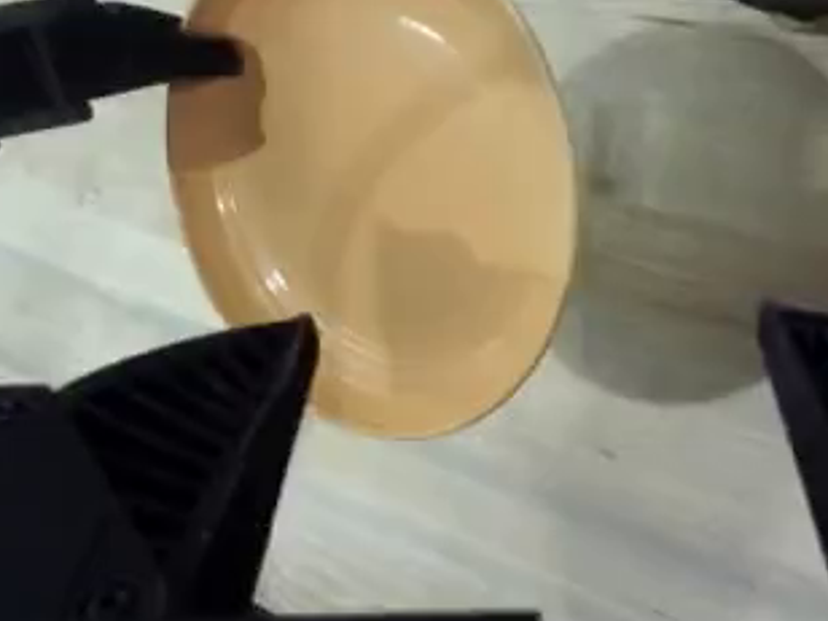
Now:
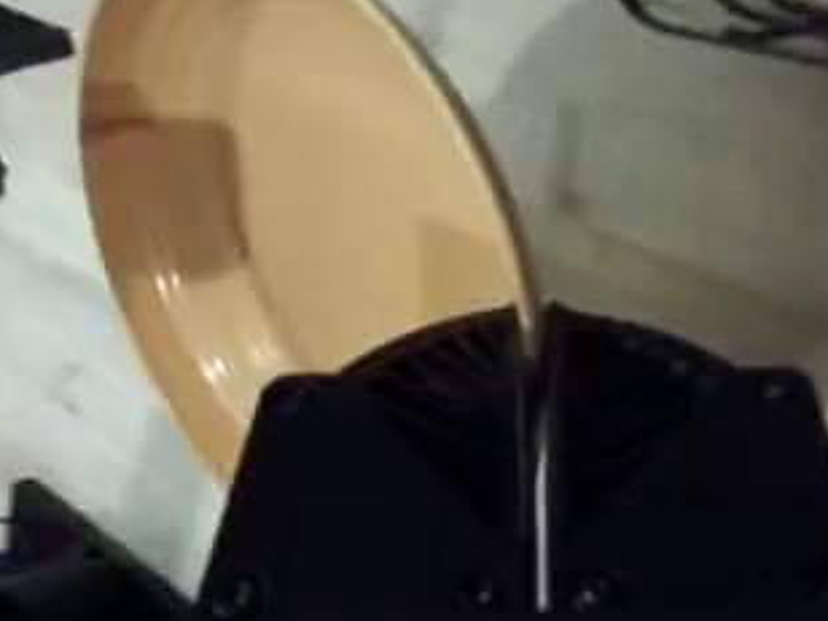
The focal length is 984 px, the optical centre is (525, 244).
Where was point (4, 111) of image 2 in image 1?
[97, 175]
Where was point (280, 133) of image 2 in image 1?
[413, 26]
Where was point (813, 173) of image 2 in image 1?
[801, 135]
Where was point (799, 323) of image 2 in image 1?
[798, 258]
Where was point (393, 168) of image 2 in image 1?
[501, 25]
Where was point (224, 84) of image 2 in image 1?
out of view
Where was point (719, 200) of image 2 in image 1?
[726, 166]
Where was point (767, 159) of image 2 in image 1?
[764, 129]
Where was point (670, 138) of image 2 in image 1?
[685, 122]
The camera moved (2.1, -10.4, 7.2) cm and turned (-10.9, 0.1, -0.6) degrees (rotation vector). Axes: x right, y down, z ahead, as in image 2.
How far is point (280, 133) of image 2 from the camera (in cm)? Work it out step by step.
In image 1: (413, 26)
Lens distortion: small
Corrected for the turn = (413, 26) rotated by (10.9, -0.1, 0.6) degrees = (408, -183)
Shift in y = -183 - 133 = -316 px
Pixels from centre = -183 - 244 = -427 px
Depth = (focal length × move down - pixels from centre × move ahead) / shift = (984 × (-10.4) - (-427) × 7.2) / (-316) = (-10233.6 - (-3074.4)) / (-316) = -7159.2 / (-316) = 22.7 cm
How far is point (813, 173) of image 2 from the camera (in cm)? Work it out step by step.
In image 1: (801, 135)
Lens distortion: small
Corrected for the turn = (801, 135) rotated by (10.9, -0.1, 0.6) degrees = (812, -58)
Shift in y = -58 - 173 = -231 px
Pixels from centre = -58 - 244 = -302 px
Depth = (focal length × move down - pixels from centre × move ahead) / shift = (984 × (-10.4) - (-302) × 7.2) / (-231) = (-10233.6 - (-2174.4)) / (-231) = -8059.2 / (-231) = 34.9 cm
